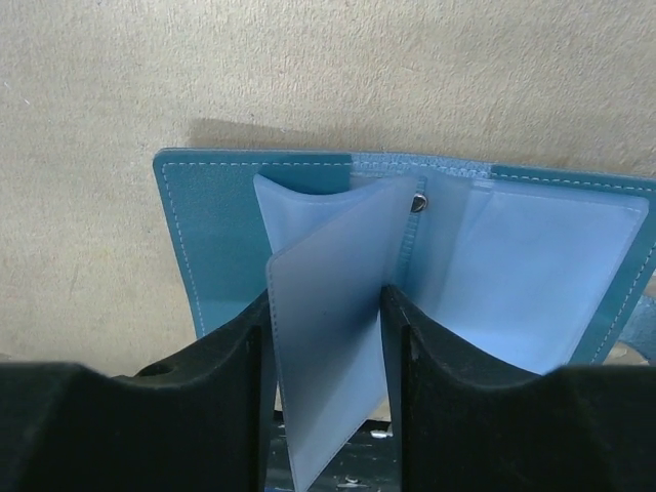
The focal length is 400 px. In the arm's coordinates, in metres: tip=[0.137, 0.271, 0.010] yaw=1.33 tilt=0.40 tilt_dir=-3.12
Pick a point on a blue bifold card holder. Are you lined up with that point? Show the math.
Blue bifold card holder: pixel (529, 260)
Spot straight below the gripper: (331, 294)
Offset right in the image ≈ 0.067 m
Offset up in the image ≈ 0.016 m
Image right, in the arm's axes = (cos(yaw), sin(yaw)) = (cos(1.33), sin(1.33)) = (0.238, 0.971)
Image up, in the arm's axes = (-sin(yaw), cos(yaw)) = (-0.971, 0.238)
Move = offset right × image right + offset up × image up = 0.067 × (0.238, 0.971) + 0.016 × (-0.971, 0.238) = (0.000, 0.069) m
Target = tip + move = (0.137, 0.271) + (0.000, 0.069) = (0.137, 0.340) m
Distance to move = √(0.000² + 0.069²) = 0.069 m
Lined up (within 0.02 m)? 0.069 ≥ 0.02, so no
